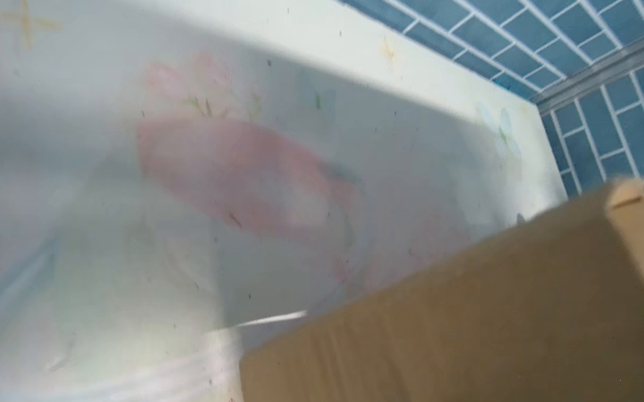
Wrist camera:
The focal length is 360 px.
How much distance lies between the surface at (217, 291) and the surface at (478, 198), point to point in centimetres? They're about 35.4 centimeters apart.
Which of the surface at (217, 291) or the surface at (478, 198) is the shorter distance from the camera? The surface at (217, 291) is closer.
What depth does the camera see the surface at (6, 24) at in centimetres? Roughly 17.1 centimeters.
